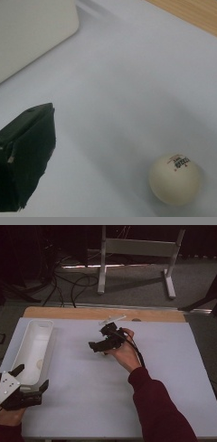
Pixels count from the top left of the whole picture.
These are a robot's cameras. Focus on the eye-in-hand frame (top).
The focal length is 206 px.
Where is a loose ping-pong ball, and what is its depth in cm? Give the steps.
Position in the image: (173, 177)
Opposite edges: (159, 199), (189, 159)
Size in the image = sqrt((189 - 159)^2 + (199 - 159)^2) = 50 px
Real size ≈ 3.9 cm
Depth = focal length * real size / size in the image = 206 * 3.9 / 50 = 16.1 cm
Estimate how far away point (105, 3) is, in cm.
31.8
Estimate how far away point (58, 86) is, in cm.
24.6
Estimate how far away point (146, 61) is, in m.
0.255
